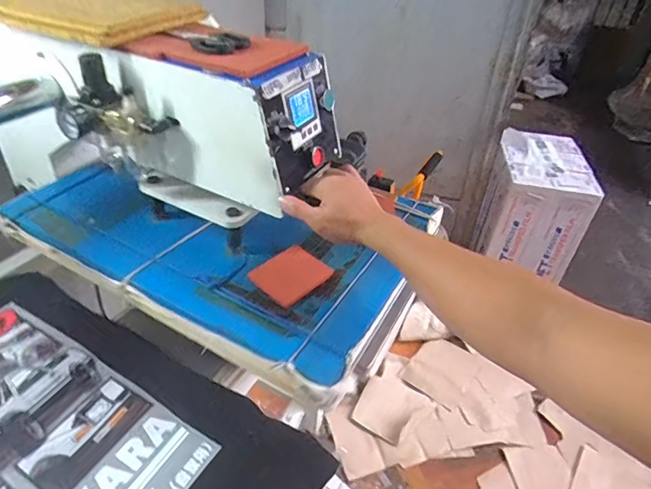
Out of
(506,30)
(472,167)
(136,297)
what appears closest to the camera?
(136,297)

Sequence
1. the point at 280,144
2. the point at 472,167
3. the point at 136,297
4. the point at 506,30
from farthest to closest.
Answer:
the point at 472,167
the point at 506,30
the point at 136,297
the point at 280,144

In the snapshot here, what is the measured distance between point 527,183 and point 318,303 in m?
1.394

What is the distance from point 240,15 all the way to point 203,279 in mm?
1319

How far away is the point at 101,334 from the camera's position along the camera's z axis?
70.6 centimetres

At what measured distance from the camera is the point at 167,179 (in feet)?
2.231

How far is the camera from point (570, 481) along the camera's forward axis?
5.098 ft

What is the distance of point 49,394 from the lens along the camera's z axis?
24.54 inches

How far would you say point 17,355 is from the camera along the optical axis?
25.91 inches

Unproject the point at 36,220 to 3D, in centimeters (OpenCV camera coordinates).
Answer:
(-46.8, -3.9, 72.3)

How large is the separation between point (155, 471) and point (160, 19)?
0.586 m

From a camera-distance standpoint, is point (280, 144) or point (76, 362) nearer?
point (280, 144)

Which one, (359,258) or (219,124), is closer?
(219,124)

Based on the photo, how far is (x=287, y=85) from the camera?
0.555 meters

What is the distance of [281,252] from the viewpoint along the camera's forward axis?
0.694m

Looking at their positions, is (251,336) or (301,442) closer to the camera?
(251,336)

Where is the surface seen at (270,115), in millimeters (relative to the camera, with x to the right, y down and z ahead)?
(-65, -152, 531)

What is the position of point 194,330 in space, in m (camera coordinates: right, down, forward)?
(-0.172, 0.111, 0.598)

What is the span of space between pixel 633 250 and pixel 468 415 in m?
1.498

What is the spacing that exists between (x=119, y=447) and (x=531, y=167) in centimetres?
172.8

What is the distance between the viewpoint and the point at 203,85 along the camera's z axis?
21.18 inches

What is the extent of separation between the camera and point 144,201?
73.6cm

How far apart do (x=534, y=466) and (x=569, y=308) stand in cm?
147.4
